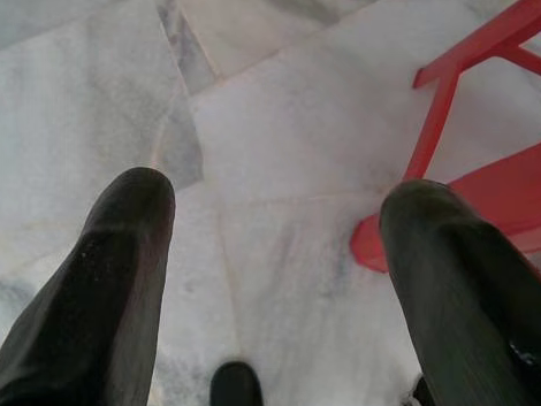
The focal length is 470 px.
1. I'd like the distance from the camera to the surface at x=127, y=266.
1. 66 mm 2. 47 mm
1. 66 mm
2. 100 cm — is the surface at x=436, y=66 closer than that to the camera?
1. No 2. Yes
2. Yes
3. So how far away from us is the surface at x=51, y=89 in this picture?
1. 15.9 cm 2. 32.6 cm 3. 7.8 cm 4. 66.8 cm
4. 66.8 cm
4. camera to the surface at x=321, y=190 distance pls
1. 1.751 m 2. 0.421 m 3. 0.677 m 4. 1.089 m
3. 0.677 m
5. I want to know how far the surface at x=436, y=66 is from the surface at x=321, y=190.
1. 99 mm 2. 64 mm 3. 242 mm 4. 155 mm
3. 242 mm
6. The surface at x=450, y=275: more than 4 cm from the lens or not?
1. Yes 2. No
1. Yes
